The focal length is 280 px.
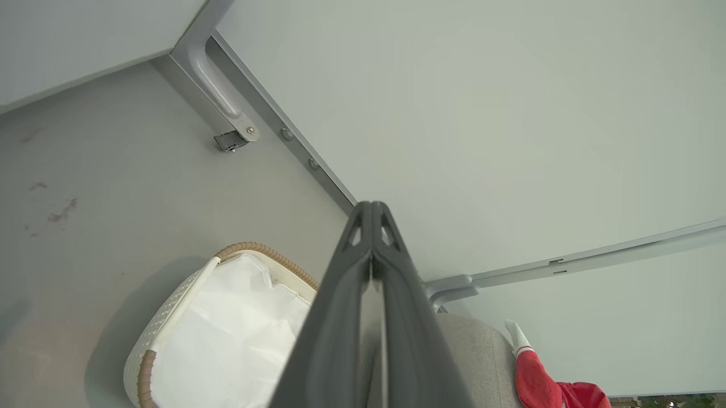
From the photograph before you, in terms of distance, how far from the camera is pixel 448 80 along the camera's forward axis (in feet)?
1.749

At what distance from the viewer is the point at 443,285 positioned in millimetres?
918

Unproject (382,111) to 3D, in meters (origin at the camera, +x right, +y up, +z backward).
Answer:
(0.040, 0.180, -0.602)

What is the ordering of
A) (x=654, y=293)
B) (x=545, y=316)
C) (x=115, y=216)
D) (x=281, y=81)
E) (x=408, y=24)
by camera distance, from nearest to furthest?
(x=115, y=216) < (x=408, y=24) < (x=281, y=81) < (x=654, y=293) < (x=545, y=316)

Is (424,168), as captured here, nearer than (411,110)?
No

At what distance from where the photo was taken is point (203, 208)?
0.507m

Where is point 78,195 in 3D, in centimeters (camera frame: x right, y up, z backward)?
(-39.7, -0.1, -36.6)

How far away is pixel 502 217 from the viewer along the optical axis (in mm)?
712

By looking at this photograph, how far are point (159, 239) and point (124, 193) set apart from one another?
0.285 ft

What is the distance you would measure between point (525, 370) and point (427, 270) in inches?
16.12

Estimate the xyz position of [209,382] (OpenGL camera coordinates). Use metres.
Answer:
(-0.211, -0.257, -0.365)

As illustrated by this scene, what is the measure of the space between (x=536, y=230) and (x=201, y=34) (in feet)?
2.782

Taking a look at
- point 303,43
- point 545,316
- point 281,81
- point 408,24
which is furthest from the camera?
point 545,316

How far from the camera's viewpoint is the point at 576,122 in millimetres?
524

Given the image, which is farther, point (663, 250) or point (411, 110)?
point (663, 250)

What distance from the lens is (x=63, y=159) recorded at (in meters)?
0.364

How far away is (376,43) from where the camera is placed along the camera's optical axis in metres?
0.521

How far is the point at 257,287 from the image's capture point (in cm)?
44.6

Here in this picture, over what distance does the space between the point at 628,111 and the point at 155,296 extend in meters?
0.857

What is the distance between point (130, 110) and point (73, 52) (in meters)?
0.184

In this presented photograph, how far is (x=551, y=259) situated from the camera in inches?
30.40

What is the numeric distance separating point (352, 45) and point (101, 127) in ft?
1.462

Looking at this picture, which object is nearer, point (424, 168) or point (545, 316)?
point (424, 168)
